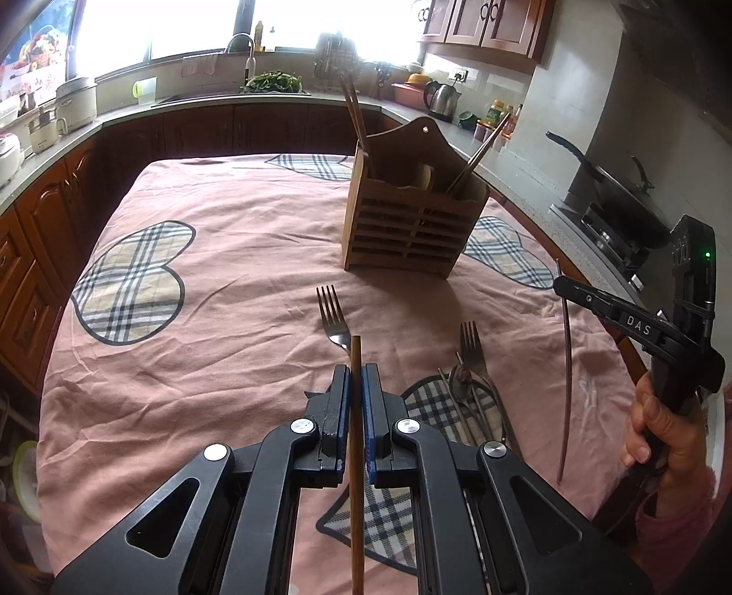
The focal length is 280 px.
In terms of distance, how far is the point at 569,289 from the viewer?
19.1cm

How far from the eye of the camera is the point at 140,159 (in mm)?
972

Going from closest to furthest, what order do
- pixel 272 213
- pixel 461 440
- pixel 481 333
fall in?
1. pixel 461 440
2. pixel 481 333
3. pixel 272 213

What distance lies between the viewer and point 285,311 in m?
0.274

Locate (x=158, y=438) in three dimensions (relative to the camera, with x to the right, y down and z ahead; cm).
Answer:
(-15.1, 10.8, 16.2)

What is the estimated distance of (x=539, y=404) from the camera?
246mm

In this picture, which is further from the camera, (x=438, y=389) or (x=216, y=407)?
(x=438, y=389)

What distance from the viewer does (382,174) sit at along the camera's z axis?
0.990 feet

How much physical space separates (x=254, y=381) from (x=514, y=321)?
0.315 metres

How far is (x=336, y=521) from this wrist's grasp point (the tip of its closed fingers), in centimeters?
12.4

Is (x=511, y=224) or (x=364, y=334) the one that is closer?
(x=364, y=334)

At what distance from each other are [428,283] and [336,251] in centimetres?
12.3

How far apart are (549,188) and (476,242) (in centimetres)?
62.5

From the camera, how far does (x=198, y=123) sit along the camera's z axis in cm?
97.5

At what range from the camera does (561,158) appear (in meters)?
0.670

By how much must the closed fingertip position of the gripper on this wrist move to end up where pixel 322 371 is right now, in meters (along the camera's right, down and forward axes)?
(-0.025, 0.027, 0.107)

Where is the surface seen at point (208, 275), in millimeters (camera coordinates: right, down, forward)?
(-159, -27, 284)

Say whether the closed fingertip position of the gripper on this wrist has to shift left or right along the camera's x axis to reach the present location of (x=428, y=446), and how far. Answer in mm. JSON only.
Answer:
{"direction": "right", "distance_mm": 20}

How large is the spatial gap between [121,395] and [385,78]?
1.907m

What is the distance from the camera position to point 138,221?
329 millimetres

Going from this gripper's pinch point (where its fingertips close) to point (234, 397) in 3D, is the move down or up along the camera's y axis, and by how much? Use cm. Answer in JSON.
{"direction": "down", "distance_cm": 4.2}

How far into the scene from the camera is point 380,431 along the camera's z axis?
72 millimetres

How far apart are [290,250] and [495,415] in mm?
298

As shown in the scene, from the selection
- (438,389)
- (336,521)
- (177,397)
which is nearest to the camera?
(336,521)

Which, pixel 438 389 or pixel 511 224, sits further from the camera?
pixel 511 224

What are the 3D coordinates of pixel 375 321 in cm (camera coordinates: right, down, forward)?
(2.4, 2.2, 28.9)

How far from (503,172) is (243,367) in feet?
2.759
